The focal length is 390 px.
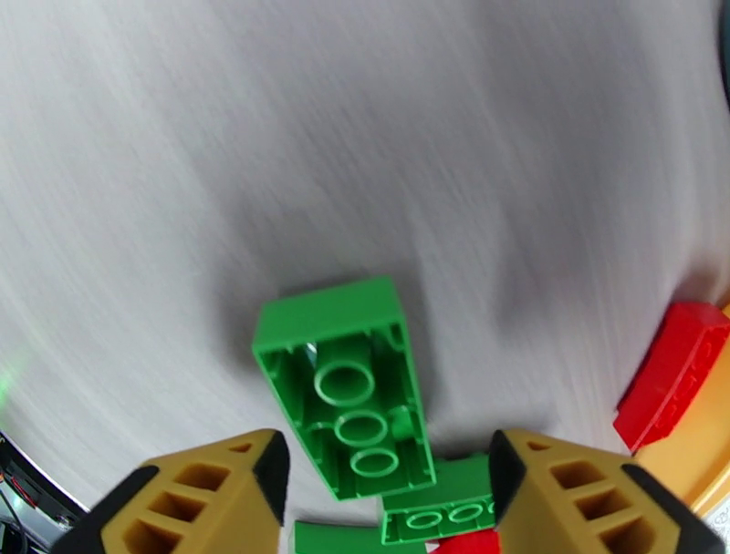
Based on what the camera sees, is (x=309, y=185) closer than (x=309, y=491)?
Yes

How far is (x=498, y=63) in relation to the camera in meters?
0.077

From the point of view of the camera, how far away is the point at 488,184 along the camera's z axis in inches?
3.50

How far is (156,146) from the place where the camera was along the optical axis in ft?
0.244

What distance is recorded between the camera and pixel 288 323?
80 mm

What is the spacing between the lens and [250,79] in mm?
72

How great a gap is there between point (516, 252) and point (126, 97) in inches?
4.23

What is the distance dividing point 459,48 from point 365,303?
6.1 cm

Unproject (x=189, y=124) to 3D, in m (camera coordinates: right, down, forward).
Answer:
(-0.042, -0.032, 0.074)

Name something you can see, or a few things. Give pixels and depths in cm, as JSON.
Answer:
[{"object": "red lego", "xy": [673, 375], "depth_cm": 10.7}, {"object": "upside-down green lego", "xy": [351, 410], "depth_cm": 8.6}]

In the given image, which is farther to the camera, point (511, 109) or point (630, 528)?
point (511, 109)

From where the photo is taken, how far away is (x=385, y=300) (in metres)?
0.083

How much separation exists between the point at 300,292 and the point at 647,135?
11.1 cm

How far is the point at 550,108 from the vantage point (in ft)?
0.270

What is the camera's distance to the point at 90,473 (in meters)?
0.120

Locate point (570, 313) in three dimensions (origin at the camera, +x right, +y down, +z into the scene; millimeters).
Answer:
(61, 15, 110)

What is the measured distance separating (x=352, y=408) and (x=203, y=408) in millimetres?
56

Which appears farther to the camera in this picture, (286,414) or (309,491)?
(309,491)
